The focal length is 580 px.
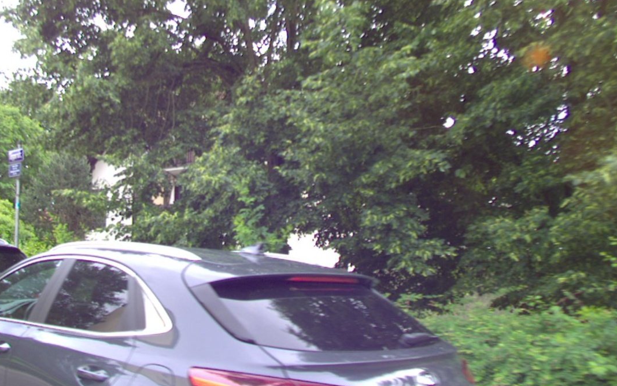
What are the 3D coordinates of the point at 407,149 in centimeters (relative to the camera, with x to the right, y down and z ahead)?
(99, -43, 619)

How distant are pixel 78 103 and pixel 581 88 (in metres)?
5.79

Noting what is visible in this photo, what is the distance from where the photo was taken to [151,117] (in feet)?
37.0

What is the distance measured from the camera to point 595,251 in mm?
5460

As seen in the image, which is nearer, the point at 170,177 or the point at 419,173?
the point at 419,173

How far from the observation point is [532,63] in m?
6.18

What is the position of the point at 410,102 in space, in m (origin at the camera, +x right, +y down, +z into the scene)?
(1.12, -0.98, 6.88)

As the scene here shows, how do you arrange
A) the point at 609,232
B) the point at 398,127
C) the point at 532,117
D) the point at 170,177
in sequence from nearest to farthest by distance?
1. the point at 609,232
2. the point at 532,117
3. the point at 398,127
4. the point at 170,177

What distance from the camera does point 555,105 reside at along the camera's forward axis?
19.6 feet

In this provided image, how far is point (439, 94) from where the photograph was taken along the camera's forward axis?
718cm

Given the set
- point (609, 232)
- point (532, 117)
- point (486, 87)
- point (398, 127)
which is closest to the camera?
point (609, 232)

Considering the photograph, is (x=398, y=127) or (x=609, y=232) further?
(x=398, y=127)

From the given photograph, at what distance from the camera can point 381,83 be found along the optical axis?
19.3ft

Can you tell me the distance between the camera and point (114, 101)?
7.73 meters

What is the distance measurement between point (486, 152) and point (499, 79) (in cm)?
108

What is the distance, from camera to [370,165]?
7144 millimetres

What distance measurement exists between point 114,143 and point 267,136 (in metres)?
2.32

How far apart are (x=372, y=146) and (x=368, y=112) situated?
0.87 m

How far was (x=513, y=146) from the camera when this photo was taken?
6.95 meters

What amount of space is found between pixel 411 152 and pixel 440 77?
1100 mm

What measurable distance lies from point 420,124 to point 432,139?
30cm

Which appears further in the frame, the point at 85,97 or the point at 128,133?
the point at 128,133

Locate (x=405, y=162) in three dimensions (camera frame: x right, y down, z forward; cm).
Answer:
(95, -28, 604)
